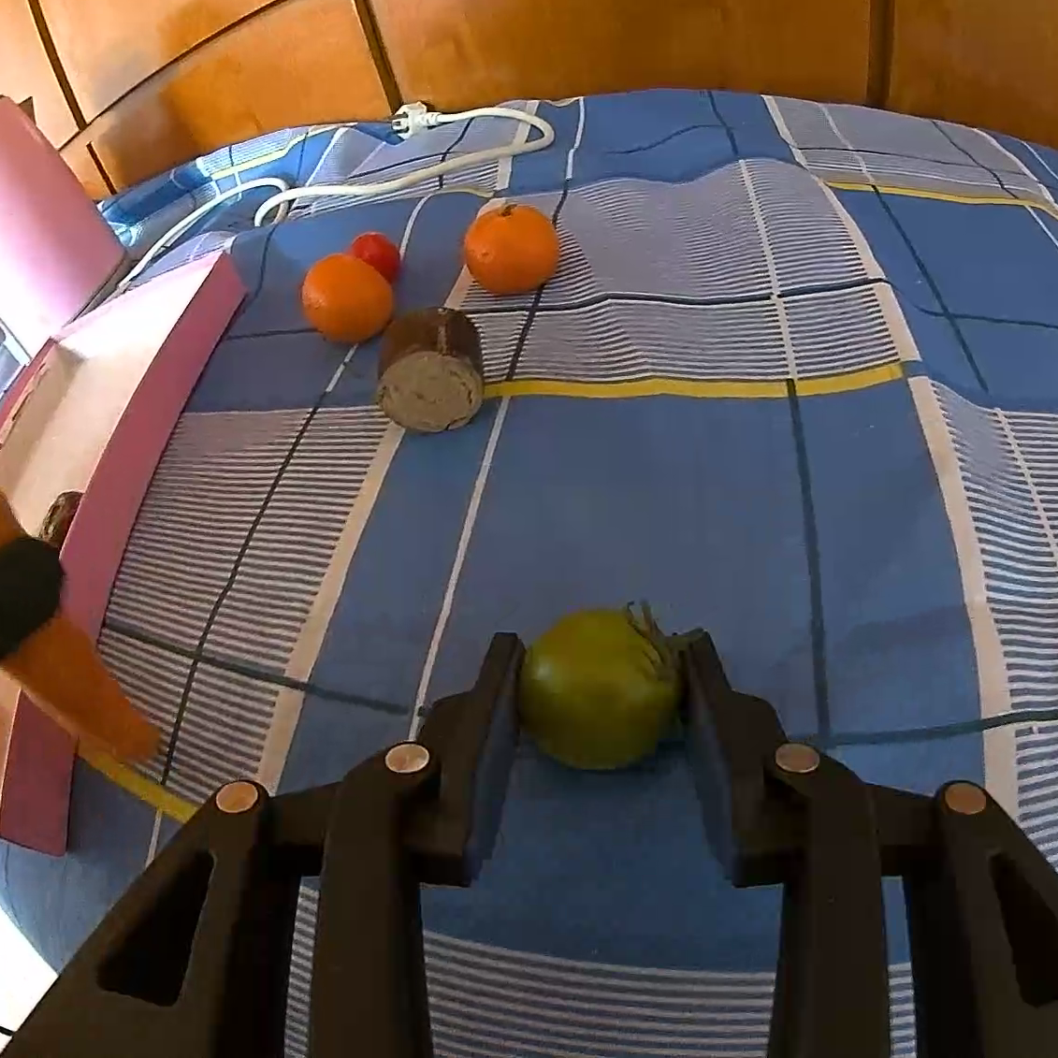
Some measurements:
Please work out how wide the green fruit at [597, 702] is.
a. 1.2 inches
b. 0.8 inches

a

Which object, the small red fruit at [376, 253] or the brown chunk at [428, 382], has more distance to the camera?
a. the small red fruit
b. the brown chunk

a

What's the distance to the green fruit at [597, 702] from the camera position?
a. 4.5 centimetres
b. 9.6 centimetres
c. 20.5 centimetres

b

